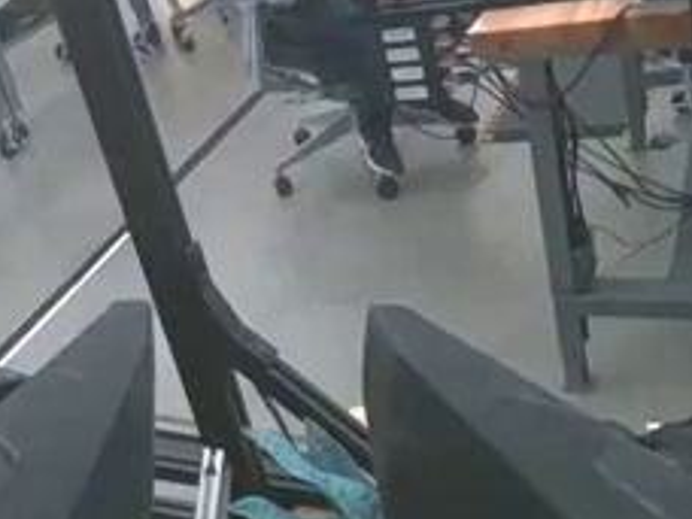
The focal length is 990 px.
Q: Need depth of the surface at (444, 305) from the camera.
A: The depth is 277 centimeters.
Q: Estimate the real-world distance between the surface at (468, 110) and the surface at (71, 405).
A: 349 centimeters
Q: Would the surface at (71, 405) be more than 4 centimeters from the camera in this shot? Write 1 for yes and 0 for no.
A: 1
Q: What is the depth value of the surface at (468, 110)?
A: The surface at (468, 110) sits about 350 centimeters away.
Q: Can you tell me whether the surface at (408, 147) or the surface at (593, 305) is closer to the camera?
A: That would be the surface at (593, 305).
Q: The surface at (356, 95) is how far from the camera?
A: The camera is 321 centimeters from the surface at (356, 95).
Q: The surface at (450, 135): more than 300 centimeters from the lens or not? Write 1 for yes and 0 for no.
A: 1
